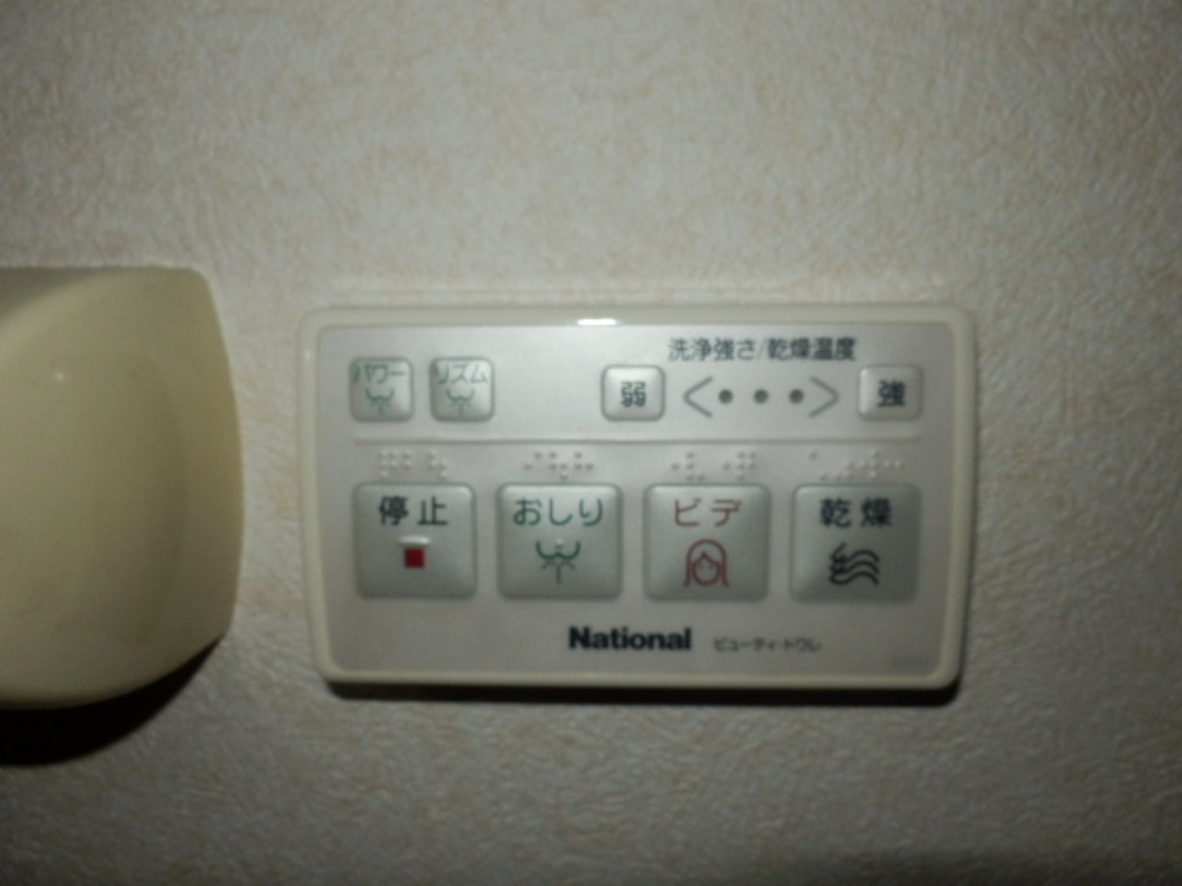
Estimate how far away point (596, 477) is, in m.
0.18
